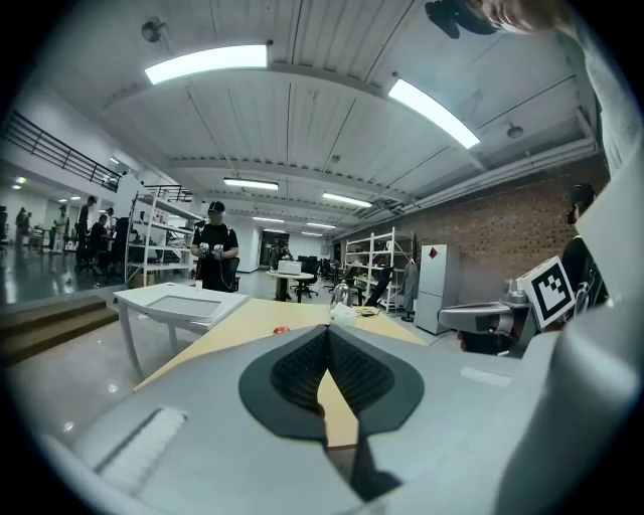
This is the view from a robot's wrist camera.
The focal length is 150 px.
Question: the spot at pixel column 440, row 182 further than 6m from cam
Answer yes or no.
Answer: no

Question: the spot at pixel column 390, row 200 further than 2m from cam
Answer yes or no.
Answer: yes

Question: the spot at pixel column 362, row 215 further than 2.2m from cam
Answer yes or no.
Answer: yes

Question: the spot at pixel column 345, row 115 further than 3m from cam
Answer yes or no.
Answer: no

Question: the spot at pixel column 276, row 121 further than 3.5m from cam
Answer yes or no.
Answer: no

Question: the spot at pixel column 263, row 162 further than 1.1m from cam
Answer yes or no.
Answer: yes

